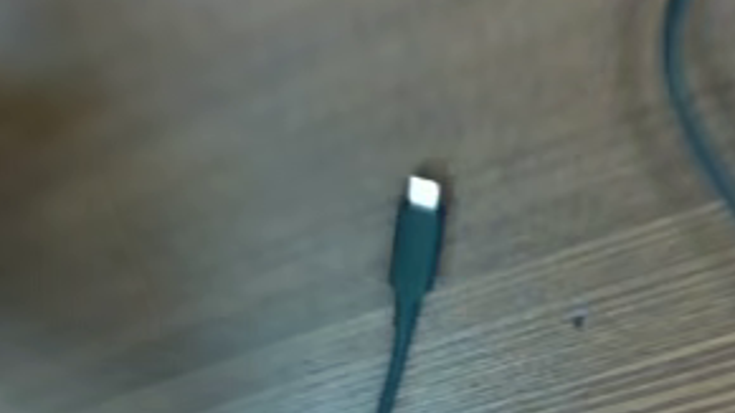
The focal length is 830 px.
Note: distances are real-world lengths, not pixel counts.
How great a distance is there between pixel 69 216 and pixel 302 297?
0.224 ft

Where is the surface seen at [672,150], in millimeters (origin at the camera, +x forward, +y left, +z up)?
(192, -72, 13)

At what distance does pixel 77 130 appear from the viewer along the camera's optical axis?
22.4 centimetres

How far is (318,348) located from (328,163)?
0.05 meters

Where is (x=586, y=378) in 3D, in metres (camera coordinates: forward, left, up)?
(0.213, -0.059, -0.046)

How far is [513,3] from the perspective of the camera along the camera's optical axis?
0.625ft

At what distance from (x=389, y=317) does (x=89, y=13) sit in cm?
10.8

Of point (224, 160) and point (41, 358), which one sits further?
point (41, 358)

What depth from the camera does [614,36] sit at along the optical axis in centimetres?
18.8

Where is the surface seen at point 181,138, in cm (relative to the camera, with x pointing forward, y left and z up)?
(21.8, 4.7, 1.7)

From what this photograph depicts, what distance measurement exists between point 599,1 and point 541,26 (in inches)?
0.55

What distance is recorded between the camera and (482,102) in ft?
0.65

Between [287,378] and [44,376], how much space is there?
0.253ft

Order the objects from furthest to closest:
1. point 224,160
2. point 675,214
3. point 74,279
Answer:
point 74,279
point 224,160
point 675,214

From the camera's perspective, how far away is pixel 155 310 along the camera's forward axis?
235mm

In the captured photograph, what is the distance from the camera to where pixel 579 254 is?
0.669 ft

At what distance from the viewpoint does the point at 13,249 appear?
0.785 feet

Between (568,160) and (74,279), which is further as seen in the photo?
(74,279)

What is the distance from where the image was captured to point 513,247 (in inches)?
8.15

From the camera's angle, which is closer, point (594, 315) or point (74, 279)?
point (594, 315)

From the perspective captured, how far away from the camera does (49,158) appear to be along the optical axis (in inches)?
8.98

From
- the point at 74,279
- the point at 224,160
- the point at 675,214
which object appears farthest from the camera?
the point at 74,279

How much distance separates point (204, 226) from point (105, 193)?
2.9 centimetres
